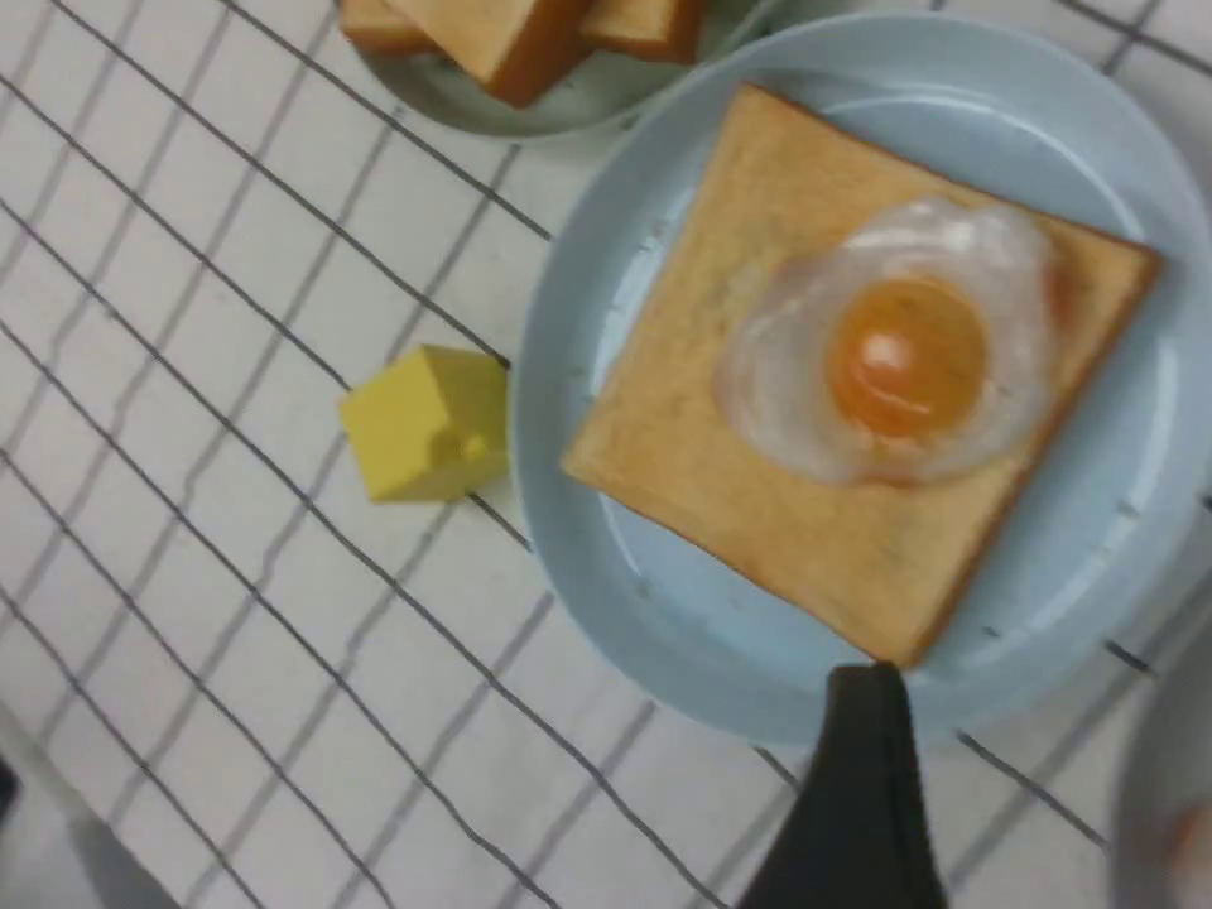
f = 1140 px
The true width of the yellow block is 0.051 m.
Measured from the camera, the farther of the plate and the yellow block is the yellow block.
